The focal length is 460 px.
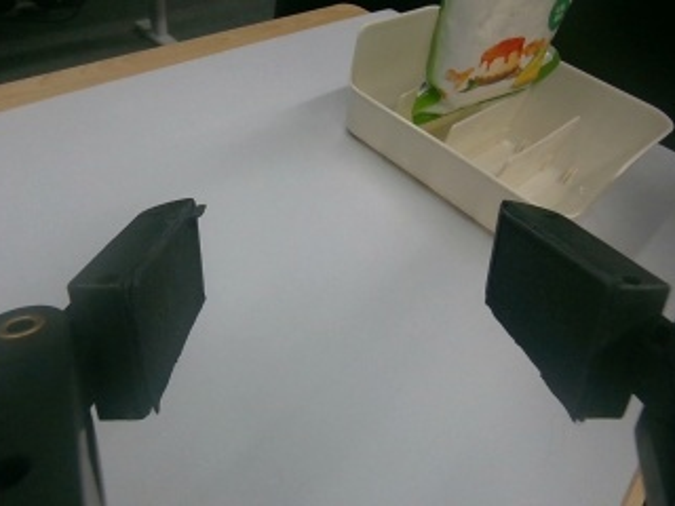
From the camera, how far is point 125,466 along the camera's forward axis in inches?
8.46

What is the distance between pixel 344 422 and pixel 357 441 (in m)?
0.01

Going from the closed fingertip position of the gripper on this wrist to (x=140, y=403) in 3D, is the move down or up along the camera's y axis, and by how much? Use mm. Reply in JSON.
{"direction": "down", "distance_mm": 30}

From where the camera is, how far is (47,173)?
333 mm

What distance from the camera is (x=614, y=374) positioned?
3.12 inches

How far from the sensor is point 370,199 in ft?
1.25

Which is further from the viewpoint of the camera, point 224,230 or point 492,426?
point 224,230

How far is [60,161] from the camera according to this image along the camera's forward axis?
34.4 cm

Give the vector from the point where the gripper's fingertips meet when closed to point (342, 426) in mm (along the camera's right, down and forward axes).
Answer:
(2, 99, 141)

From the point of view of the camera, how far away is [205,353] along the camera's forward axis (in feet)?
0.86

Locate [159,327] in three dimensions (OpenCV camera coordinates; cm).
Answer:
(-3.2, 1.3, 8.1)

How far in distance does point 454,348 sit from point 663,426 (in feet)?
0.76

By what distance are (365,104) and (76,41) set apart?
179.5 centimetres

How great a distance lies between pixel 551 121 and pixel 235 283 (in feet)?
1.06

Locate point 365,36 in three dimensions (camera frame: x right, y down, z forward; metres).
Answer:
(0.024, -0.186, 0.394)

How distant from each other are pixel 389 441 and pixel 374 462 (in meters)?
0.01

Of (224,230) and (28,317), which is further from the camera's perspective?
(224,230)

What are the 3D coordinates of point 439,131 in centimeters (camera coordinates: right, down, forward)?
(9.1, -10.8, 41.2)

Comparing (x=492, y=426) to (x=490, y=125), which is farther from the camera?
(x=490, y=125)

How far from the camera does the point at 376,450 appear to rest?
0.24m

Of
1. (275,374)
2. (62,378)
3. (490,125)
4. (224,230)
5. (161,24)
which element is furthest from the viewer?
(161,24)

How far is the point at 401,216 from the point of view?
14.72 inches

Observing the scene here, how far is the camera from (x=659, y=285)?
0.243ft

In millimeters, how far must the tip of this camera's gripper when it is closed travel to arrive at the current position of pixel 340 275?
214

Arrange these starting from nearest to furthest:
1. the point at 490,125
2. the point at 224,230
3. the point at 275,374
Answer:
the point at 275,374 < the point at 224,230 < the point at 490,125

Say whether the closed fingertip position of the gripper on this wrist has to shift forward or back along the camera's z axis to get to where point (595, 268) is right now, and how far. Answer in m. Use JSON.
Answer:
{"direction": "back", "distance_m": 0.029}

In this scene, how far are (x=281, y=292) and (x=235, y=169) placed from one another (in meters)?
0.13
